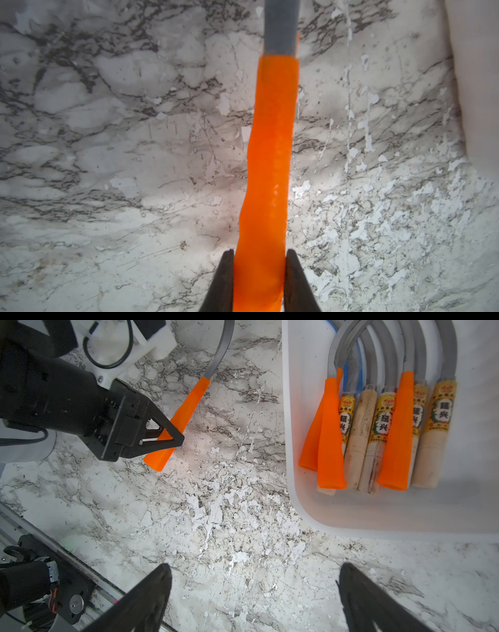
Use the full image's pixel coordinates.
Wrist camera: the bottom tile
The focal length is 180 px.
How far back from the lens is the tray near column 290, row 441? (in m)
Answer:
0.199 m
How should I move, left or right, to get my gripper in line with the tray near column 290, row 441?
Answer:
Right
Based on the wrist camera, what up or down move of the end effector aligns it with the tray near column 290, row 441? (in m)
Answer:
Up: 0.030 m
